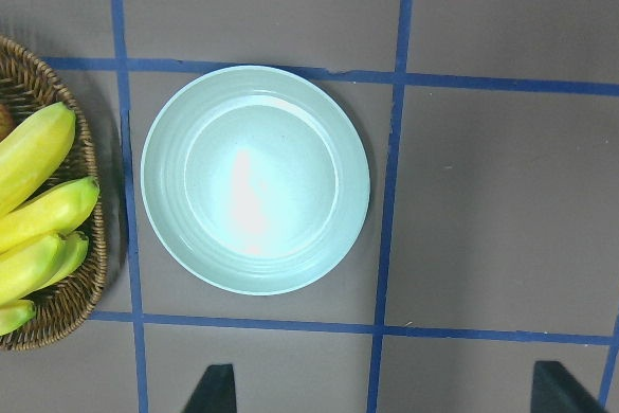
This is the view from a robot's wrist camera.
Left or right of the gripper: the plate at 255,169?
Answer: Left
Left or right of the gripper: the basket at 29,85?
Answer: Left
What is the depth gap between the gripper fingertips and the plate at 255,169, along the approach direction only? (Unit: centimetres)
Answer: ~29.7 cm
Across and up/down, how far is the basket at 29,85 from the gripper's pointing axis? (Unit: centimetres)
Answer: Left 28.6 cm / up 12.4 cm
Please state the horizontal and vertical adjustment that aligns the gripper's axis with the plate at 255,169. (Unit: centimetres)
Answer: Left 10.0 cm / up 5.2 cm
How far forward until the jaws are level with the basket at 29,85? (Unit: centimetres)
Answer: ~28.1 cm
